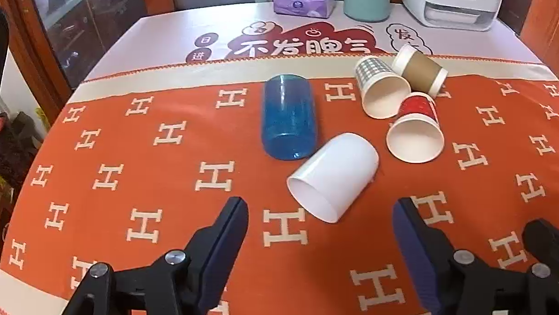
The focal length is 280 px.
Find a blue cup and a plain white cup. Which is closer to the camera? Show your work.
Blue cup: at (287, 117), depth ≈ 34.1 cm
Plain white cup: at (334, 175), depth ≈ 28.7 cm
Depths: 28.7 < 34.1
Answer: plain white cup
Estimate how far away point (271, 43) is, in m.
0.570
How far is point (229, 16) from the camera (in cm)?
67.1
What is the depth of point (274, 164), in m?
0.359
